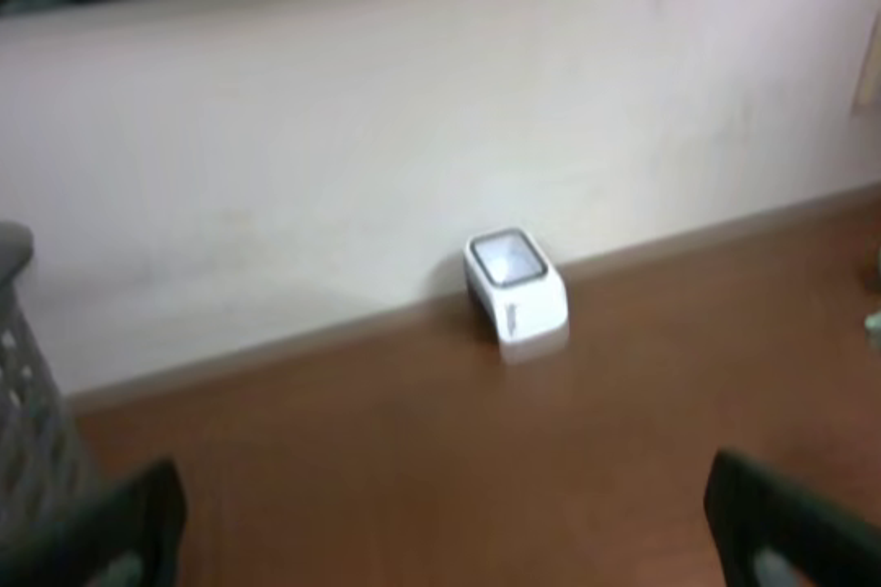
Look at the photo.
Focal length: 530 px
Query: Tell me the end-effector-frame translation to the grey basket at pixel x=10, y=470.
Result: 21.6 cm left / 12.0 cm down / 12.3 cm forward
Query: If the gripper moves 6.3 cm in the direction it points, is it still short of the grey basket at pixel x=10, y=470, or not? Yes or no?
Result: yes
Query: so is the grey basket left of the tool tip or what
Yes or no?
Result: yes
